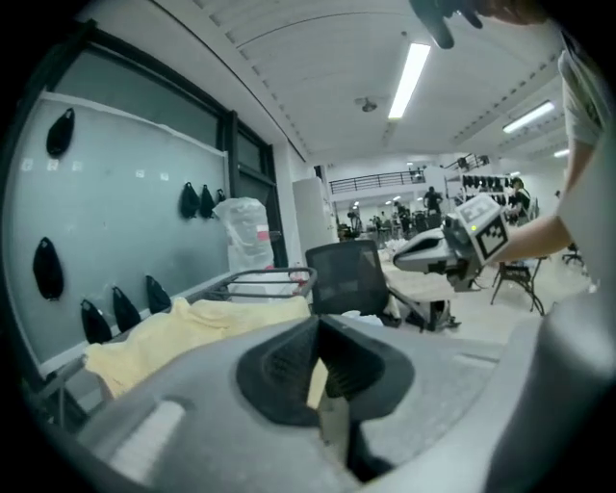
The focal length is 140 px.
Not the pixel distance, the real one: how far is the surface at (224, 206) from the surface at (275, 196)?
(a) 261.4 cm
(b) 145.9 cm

(b)

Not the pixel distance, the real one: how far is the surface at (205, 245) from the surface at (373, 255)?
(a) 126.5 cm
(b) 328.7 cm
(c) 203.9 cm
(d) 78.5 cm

(a)

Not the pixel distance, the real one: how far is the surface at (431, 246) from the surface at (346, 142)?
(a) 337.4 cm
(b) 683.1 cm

(a)

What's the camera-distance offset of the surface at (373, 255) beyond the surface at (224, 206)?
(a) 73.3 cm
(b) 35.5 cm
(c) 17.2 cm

(c)

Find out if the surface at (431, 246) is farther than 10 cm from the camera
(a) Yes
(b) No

(a)

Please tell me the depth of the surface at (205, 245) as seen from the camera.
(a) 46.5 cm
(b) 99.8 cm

(b)

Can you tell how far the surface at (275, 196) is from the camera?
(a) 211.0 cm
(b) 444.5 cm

(a)

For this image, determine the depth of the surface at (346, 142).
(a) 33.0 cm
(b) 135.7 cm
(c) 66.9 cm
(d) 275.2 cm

(d)

